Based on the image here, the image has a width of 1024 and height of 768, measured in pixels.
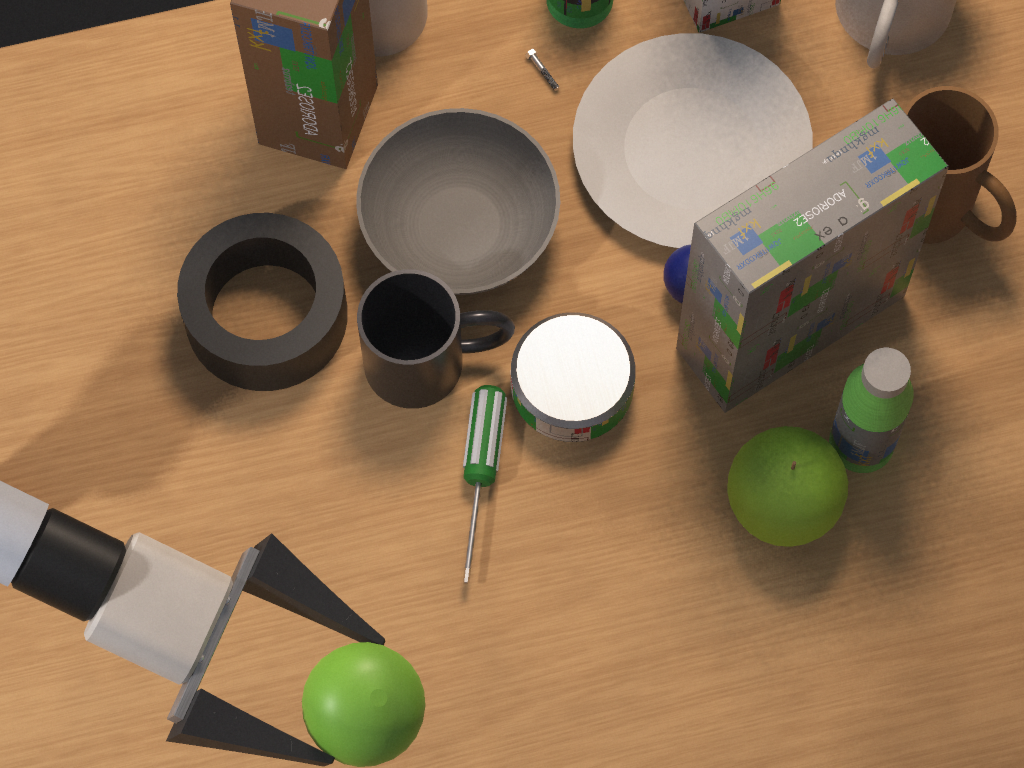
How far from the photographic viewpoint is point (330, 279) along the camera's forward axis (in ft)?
6.035

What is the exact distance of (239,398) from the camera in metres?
1.860

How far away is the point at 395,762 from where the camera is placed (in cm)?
176.7

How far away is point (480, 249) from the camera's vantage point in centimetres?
189.5

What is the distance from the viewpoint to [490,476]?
181.8cm

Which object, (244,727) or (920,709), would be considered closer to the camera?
(244,727)

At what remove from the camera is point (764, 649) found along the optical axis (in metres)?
1.794

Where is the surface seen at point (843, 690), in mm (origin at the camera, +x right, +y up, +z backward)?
(219, -203, -1784)

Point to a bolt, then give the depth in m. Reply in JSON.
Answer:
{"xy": [542, 68], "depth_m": 1.944}

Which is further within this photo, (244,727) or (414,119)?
(414,119)

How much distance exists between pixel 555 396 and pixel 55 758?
0.409m

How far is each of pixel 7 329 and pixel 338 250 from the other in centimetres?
23.7

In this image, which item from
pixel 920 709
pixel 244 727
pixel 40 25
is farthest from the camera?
pixel 40 25

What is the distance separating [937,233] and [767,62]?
0.578 ft

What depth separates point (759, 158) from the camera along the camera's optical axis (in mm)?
1920

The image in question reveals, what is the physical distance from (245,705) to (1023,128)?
0.688m

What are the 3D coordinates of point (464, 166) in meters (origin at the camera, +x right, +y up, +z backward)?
(-0.034, 0.154, -1.914)

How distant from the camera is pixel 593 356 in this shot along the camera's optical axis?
1.833 meters
